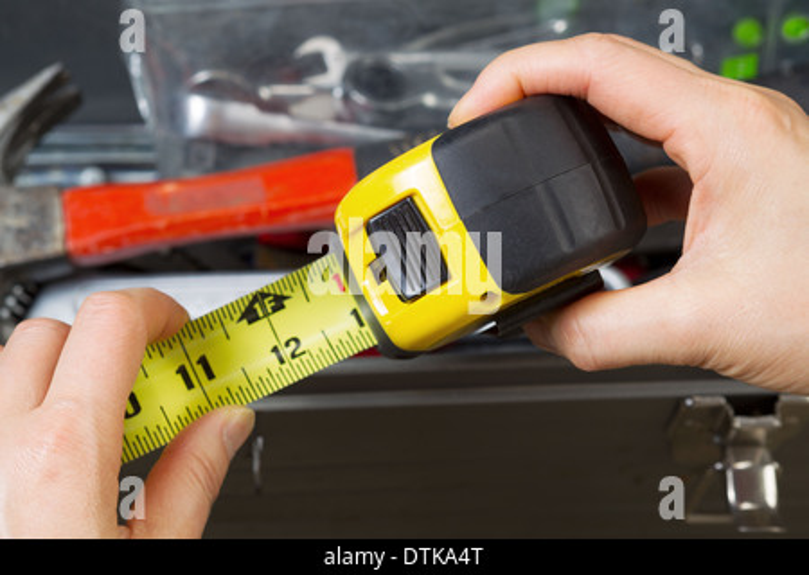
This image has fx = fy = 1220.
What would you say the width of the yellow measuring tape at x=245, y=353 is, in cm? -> around 2.5 centimeters
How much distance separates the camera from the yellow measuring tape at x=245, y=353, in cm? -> around 31.2 centimeters
